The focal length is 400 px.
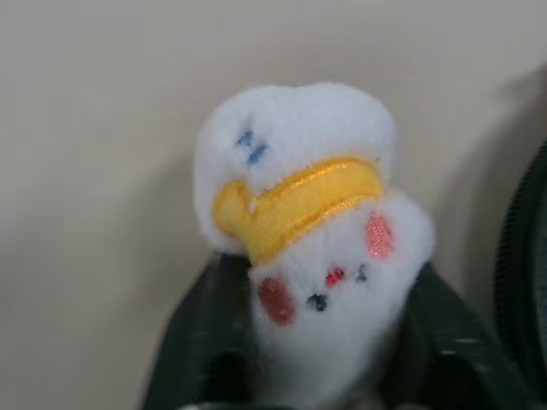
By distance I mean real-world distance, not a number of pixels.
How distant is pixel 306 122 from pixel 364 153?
0.50 inches

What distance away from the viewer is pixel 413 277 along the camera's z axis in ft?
0.230

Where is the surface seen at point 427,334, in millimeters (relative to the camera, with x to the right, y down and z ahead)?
(24, 20, 61)

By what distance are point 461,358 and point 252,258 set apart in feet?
0.119

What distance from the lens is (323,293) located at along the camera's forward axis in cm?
6.4

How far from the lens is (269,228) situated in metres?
0.067

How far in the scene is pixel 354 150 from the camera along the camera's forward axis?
0.077m

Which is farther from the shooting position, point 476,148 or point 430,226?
point 476,148

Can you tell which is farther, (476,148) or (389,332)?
(476,148)

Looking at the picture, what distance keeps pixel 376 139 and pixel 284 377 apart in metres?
0.048

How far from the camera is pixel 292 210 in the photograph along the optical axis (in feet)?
0.221

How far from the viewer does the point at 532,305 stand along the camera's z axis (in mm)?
82

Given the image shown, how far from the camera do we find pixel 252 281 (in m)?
0.069

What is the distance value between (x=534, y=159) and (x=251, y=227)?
0.266ft

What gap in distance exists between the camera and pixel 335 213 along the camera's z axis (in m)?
0.066

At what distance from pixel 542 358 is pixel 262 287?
0.059m

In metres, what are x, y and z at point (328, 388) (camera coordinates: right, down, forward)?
(0.009, 0.031, 0.068)

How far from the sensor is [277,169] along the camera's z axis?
0.071m

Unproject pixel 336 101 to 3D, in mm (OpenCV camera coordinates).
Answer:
(12, -20, 80)
